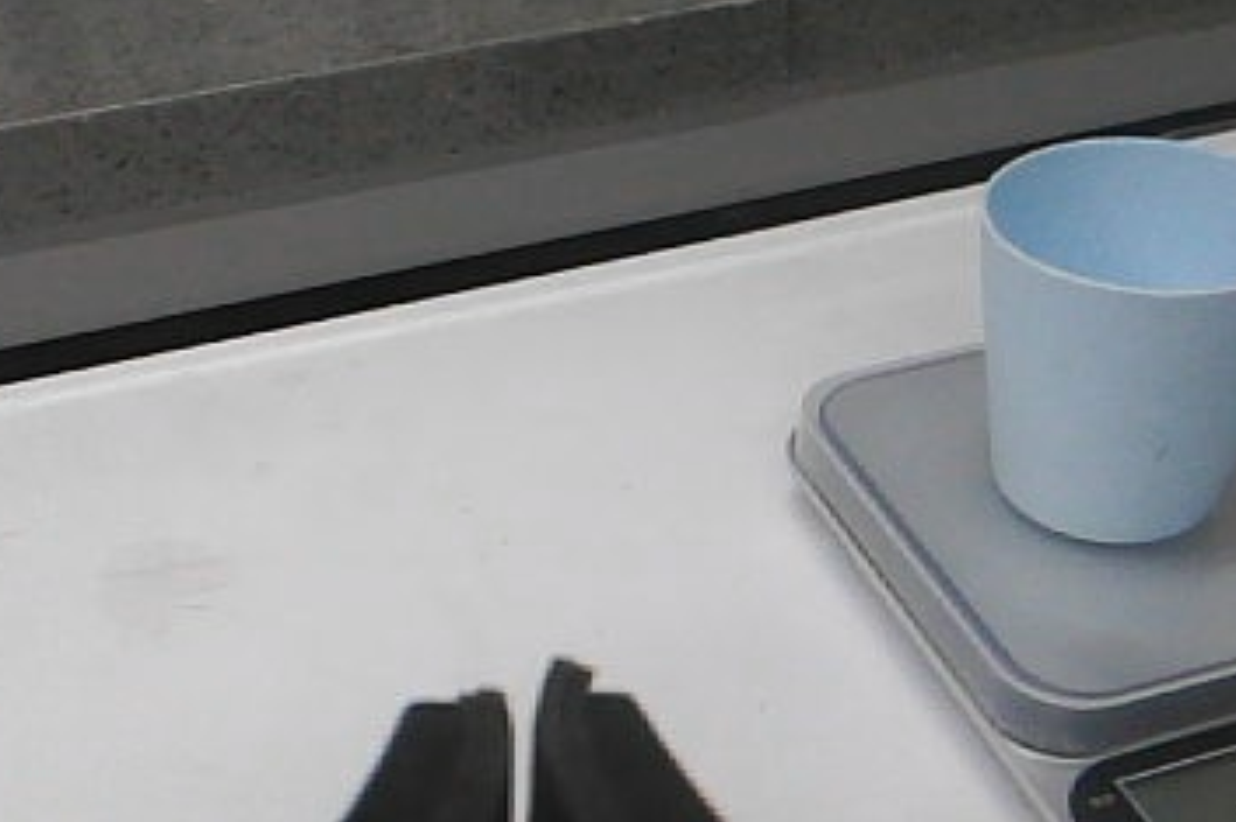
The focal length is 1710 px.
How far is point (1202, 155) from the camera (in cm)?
42.9
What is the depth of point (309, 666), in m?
0.474
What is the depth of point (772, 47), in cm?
61.2
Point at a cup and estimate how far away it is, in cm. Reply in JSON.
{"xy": [1104, 456], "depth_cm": 41.6}
